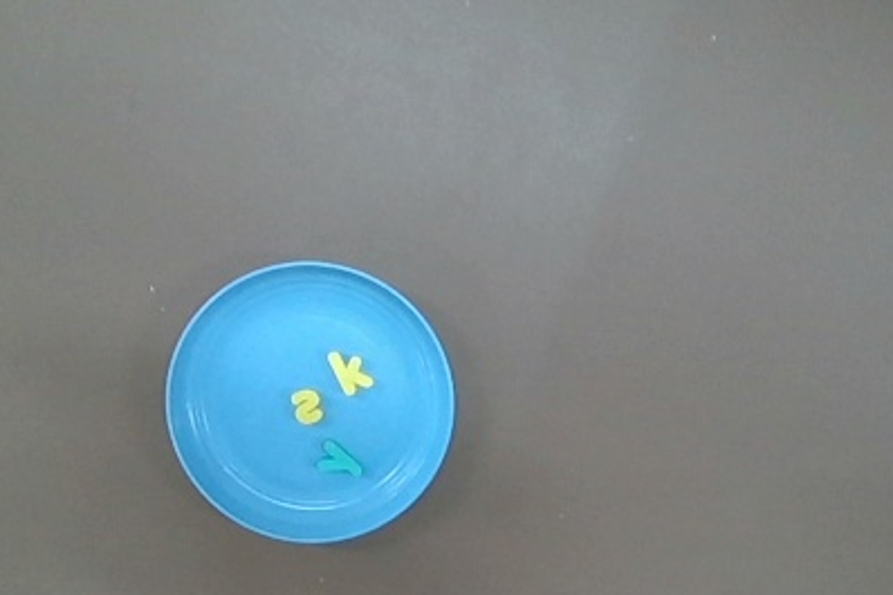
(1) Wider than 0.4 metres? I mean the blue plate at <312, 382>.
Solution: no
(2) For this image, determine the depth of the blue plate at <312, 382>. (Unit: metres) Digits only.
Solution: 0.613
